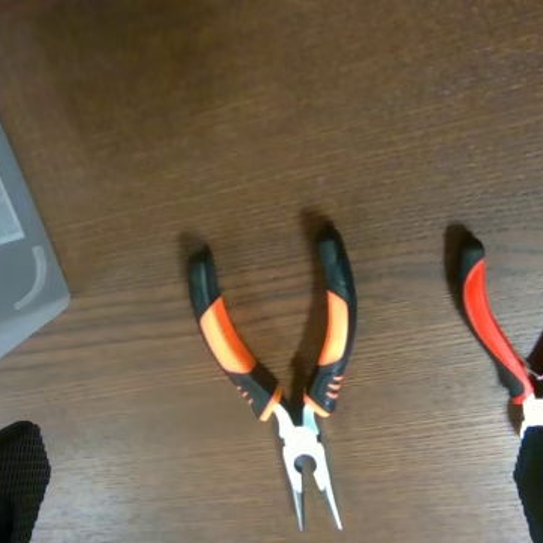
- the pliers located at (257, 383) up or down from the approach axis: down
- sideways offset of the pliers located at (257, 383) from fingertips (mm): 12 left
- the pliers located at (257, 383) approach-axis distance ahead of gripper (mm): 124
